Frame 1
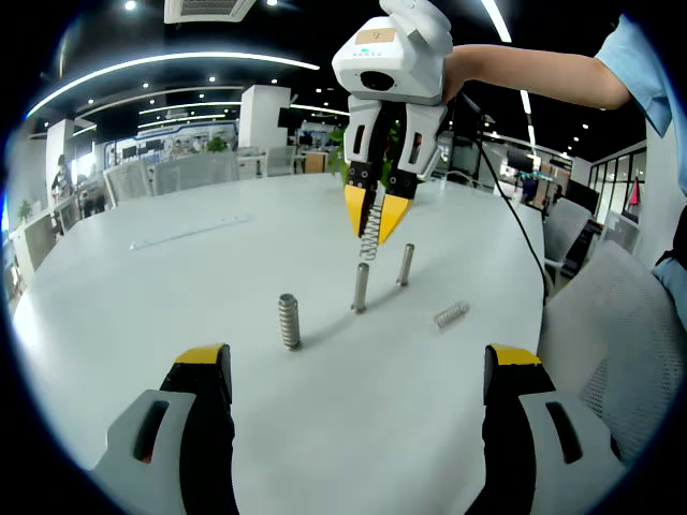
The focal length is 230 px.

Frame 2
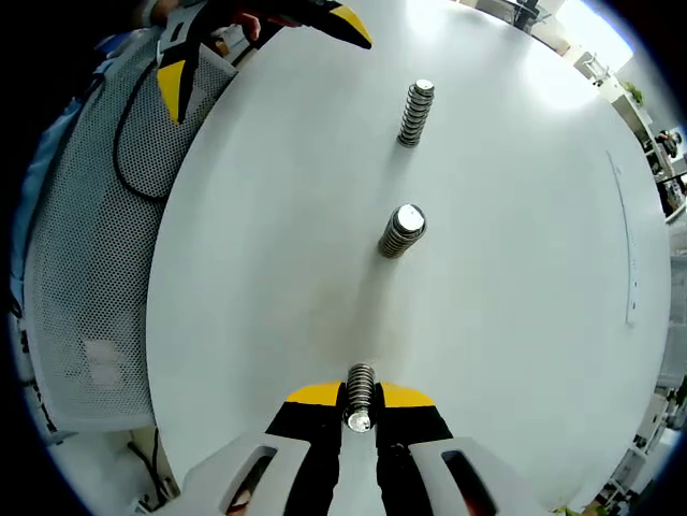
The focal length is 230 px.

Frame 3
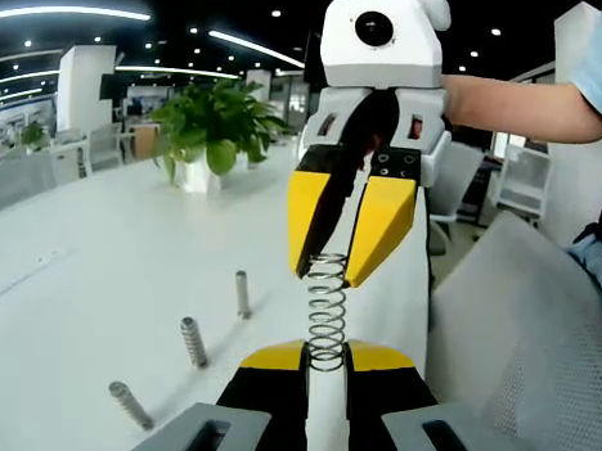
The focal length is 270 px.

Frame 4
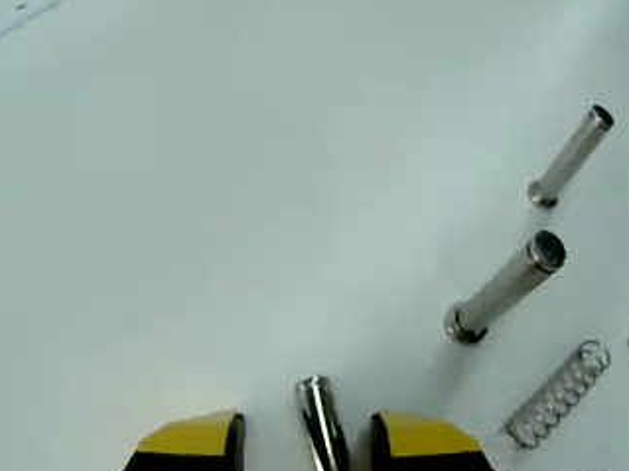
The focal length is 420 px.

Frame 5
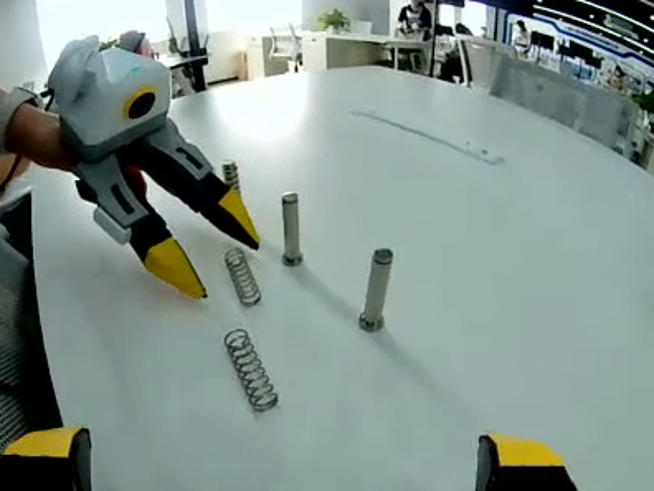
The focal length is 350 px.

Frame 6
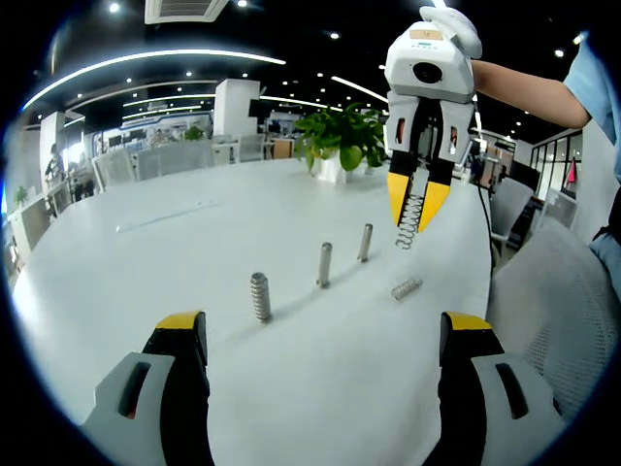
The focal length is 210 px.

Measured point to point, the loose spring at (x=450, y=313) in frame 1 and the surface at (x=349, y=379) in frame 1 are 13.7 centimeters apart.
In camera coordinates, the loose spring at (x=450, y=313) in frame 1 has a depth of 23.3 centimeters.
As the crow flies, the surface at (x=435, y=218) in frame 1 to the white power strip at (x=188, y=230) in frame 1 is 64.4 centimeters.
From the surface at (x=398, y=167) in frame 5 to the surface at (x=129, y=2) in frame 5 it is 431.3 centimeters.
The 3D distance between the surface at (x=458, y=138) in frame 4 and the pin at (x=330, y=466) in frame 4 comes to 16.0 centimeters.
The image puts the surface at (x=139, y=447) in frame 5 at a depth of 14.6 centimeters.
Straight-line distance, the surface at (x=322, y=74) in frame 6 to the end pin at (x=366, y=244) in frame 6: 546.5 centimeters.
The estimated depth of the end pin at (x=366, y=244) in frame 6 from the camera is 28.6 centimeters.
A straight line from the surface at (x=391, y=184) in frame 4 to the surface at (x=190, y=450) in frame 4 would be 13.2 centimeters long.
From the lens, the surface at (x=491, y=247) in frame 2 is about 14.1 centimeters away.
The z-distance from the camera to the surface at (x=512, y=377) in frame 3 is 15.2 centimeters.
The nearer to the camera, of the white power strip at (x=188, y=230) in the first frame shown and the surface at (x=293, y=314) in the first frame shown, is the surface at (x=293, y=314) in the first frame shown.
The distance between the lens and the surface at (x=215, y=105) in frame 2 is 15.7 centimeters.
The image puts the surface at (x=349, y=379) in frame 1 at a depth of 16.5 centimeters.
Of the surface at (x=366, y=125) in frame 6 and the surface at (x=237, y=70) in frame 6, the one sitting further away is the surface at (x=237, y=70) in frame 6.
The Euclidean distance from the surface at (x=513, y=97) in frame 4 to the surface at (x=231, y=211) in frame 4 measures 18.1 centimeters.
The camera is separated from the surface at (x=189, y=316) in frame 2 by 14.1 centimeters.
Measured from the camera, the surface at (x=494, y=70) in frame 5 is 96.5 centimeters away.
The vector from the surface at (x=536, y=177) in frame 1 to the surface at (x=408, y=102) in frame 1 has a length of 536.2 centimeters.
